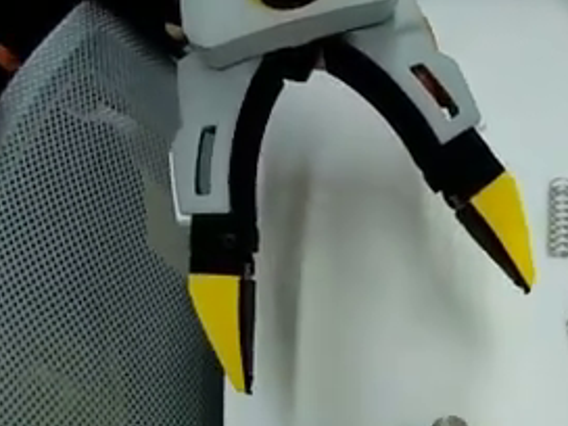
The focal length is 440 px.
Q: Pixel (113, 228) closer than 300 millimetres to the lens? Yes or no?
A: yes
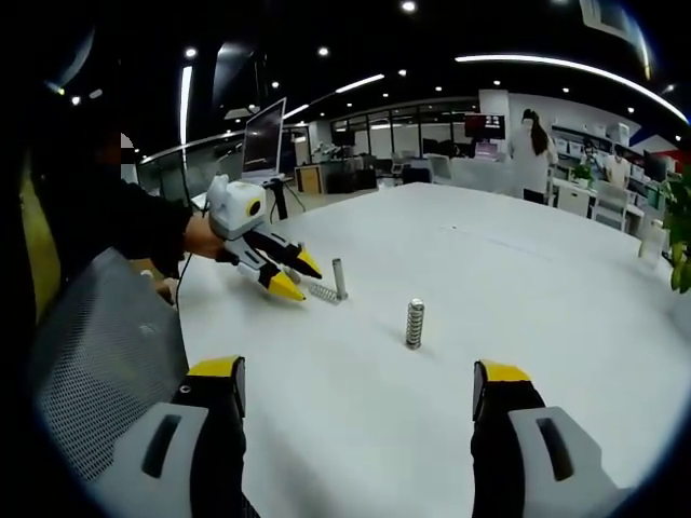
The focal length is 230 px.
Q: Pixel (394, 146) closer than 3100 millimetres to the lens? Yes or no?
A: no
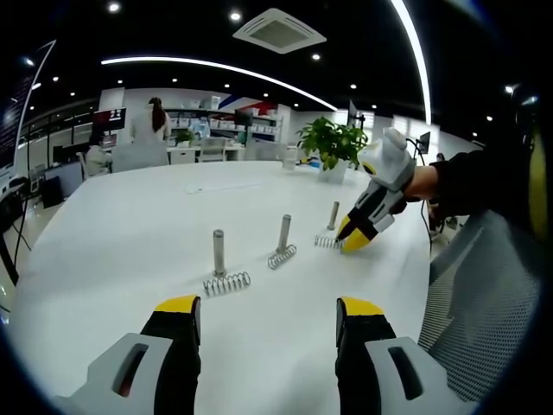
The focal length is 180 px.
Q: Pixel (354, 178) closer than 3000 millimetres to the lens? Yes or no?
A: yes
